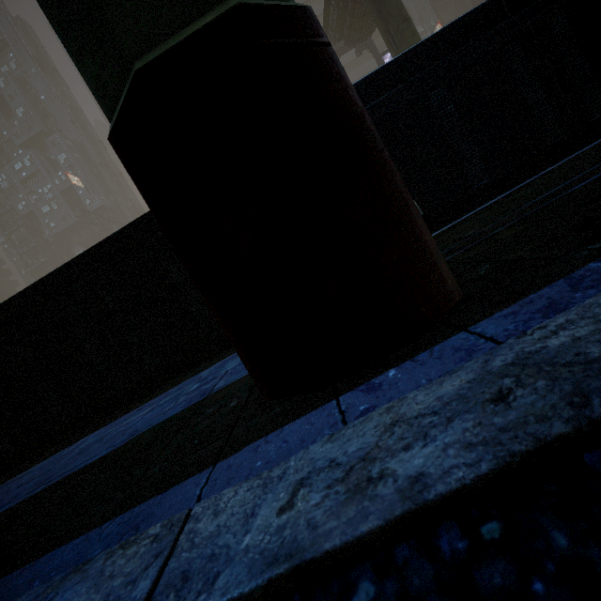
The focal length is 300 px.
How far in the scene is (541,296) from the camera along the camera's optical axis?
2.63 ft

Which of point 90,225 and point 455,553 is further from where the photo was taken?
point 90,225

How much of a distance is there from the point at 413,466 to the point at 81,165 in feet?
242

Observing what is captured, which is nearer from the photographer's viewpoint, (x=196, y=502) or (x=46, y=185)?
(x=196, y=502)

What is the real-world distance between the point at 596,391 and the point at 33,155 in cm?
7896

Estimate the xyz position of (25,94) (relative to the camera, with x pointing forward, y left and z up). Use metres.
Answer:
(57.28, 52.36, 39.29)

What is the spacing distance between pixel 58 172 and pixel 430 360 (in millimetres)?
74906

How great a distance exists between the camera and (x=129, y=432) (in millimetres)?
2160

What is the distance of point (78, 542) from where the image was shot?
92 centimetres

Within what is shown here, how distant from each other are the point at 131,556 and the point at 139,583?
0.12m

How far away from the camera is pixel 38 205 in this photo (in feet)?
185

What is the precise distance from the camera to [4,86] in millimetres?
55969

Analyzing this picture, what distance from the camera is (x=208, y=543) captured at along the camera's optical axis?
0.56 metres

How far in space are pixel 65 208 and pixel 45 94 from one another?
22.5 m

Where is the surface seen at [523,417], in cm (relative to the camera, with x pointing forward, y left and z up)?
(45, -33, -17)

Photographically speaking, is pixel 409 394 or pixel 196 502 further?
pixel 196 502

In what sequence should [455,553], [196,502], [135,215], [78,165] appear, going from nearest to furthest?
[455,553] < [196,502] < [78,165] < [135,215]

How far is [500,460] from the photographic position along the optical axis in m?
0.40

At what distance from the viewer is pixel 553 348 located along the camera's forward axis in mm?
550

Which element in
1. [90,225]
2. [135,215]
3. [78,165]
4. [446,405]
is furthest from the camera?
[135,215]

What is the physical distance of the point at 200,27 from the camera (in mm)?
852

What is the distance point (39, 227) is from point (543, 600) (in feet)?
258

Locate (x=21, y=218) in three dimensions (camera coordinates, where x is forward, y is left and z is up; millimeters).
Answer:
(57344, 53312, 15680)
